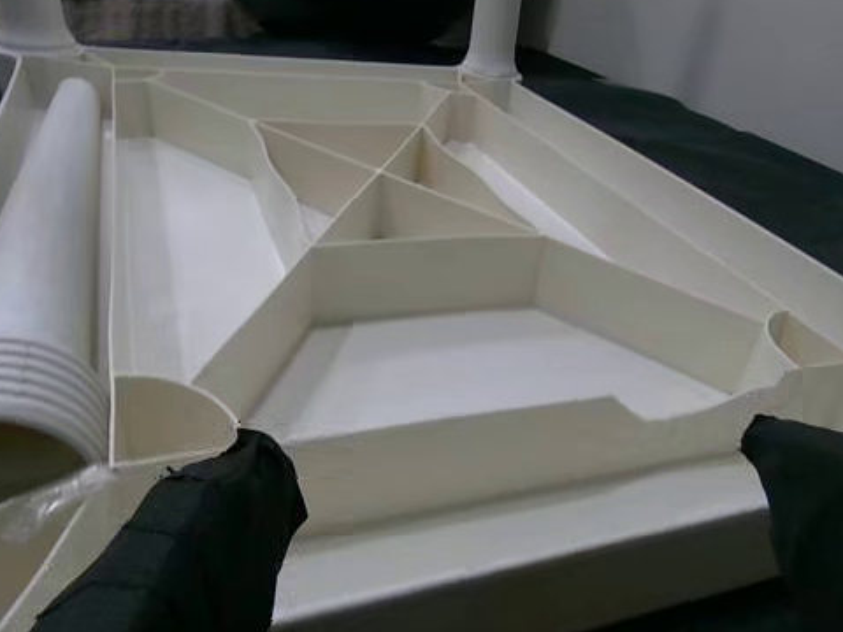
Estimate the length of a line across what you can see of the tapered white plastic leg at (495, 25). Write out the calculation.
Actual size ≈ 3.3 cm
Opposite edges: (473, 25), (517, 26)
Size in the image = √((517 − 473)² + (26 − 25)²) = 44 px
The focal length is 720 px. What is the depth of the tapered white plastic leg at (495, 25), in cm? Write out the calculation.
Distance from the camera = focal length × actual size ÷ size in the image = 720 × 3.3 ÷ 44 = 54.0 cm
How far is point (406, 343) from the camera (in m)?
0.282
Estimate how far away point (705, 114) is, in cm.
71.6
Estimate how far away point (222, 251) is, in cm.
31.2
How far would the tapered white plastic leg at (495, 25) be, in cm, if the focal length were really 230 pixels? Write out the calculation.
Distance from the camera = focal length × actual size ÷ size in the image = 230 × 3.3 ÷ 44 = 17.2 cm
